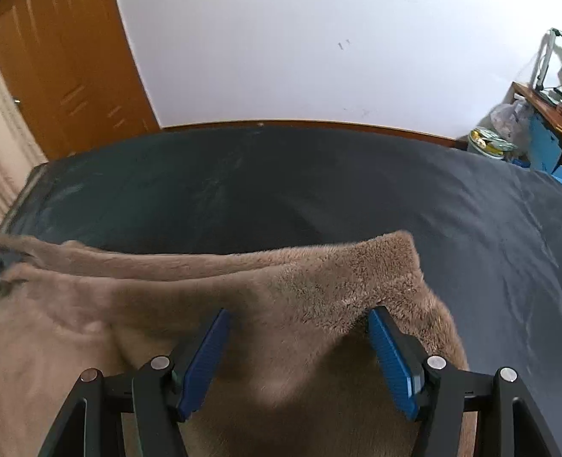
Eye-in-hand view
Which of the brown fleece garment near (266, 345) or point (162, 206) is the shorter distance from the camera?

It looks like the brown fleece garment near (266, 345) is nearer.

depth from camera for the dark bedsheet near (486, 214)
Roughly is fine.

About 0.19 metres.

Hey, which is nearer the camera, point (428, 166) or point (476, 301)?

Point (476, 301) is in front.

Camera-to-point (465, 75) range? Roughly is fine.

Close to 0.95 metres.

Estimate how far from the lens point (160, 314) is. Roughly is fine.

Estimated at 0.13 metres.

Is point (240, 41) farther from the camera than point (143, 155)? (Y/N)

Y

